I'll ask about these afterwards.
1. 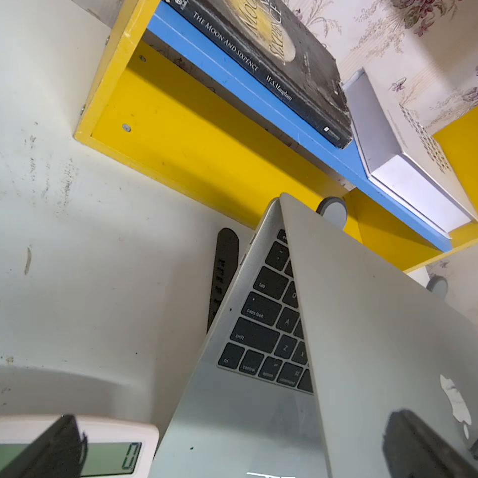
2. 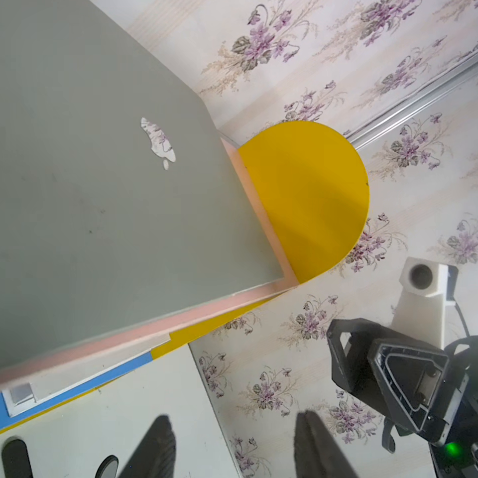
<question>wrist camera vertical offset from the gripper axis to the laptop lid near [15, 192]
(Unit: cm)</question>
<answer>Looks like 4.9 cm up.</answer>
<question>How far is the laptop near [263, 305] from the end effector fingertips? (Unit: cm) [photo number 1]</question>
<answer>Distance is 12.7 cm.</answer>
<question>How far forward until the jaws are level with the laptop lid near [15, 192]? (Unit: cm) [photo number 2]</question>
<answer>That'd be 4.9 cm.</answer>
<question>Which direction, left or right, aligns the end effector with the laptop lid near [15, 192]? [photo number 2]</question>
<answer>Should be left.</answer>
